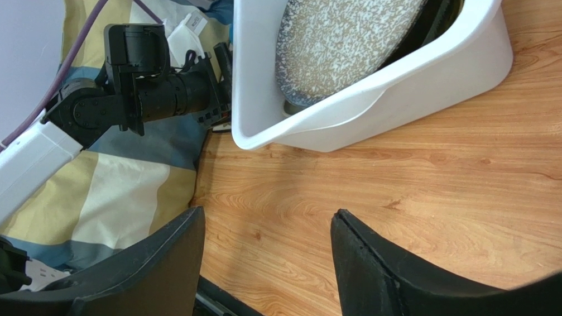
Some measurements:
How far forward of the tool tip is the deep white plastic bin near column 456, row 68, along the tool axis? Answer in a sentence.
Looking down the gripper's axis, the fingertips are behind the deep white plastic bin near column 456, row 68 by 18 cm.
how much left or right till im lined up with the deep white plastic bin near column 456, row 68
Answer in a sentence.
With respect to the gripper tips, the lateral displacement of the deep white plastic bin near column 456, row 68 is 16 cm to the right.
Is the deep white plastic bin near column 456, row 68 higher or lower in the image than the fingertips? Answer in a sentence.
In the image, the deep white plastic bin near column 456, row 68 appears higher than the fingertips.
